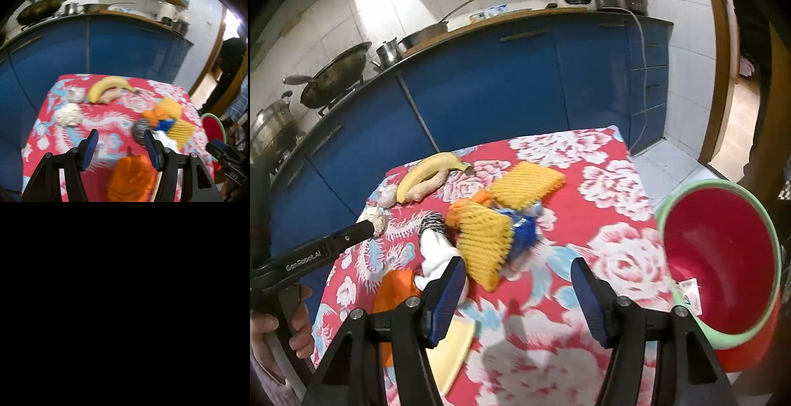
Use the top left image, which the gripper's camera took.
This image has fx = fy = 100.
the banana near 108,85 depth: 29cm.
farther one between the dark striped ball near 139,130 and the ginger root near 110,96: The ginger root.
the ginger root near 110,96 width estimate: 3cm.
